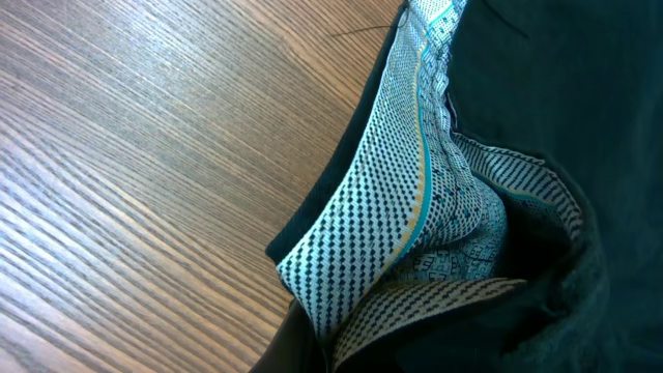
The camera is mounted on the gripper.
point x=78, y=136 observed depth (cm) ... 18.6
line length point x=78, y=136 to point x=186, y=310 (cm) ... 11.9
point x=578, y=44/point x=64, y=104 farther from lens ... point x=578, y=44
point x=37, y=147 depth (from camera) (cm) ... 18.3
